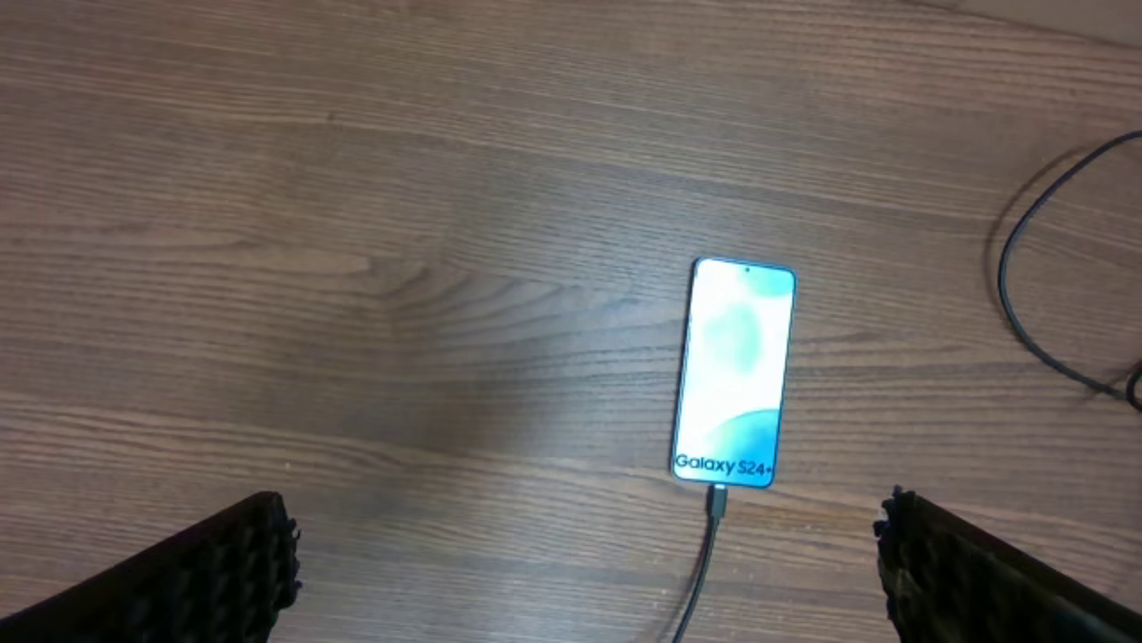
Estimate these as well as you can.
For the phone, the width is 75 mm.
Measured end to end, the phone is approximately 155 mm.
The camera sees the phone at a depth of 412 mm.
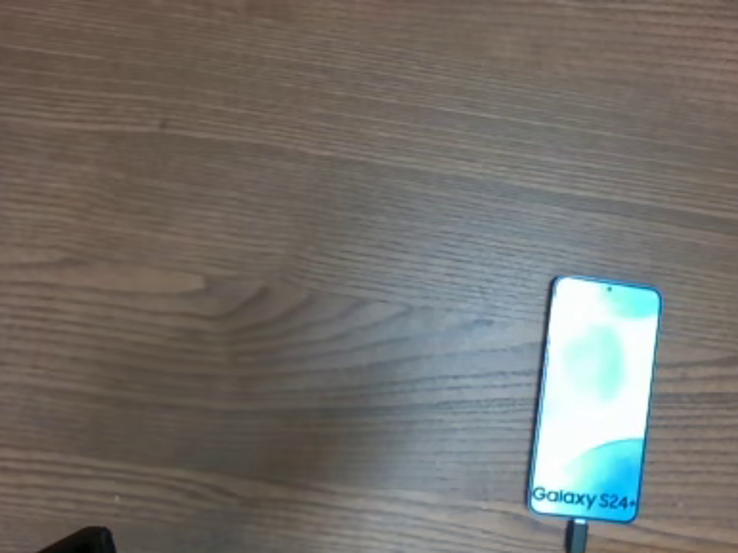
The camera sees the phone at a depth of 410 mm.
